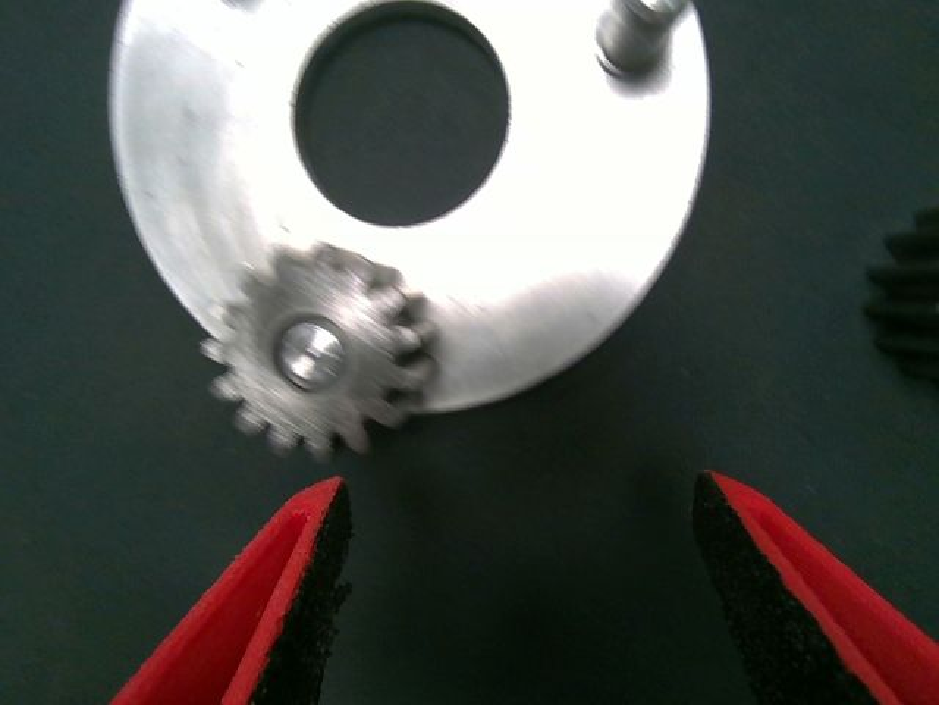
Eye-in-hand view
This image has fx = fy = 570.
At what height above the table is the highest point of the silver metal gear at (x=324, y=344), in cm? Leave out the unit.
3.3
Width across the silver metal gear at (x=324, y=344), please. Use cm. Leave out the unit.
3.9
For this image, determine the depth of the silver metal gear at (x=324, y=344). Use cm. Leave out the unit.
11.1
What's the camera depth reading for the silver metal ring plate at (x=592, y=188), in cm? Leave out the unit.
12.7
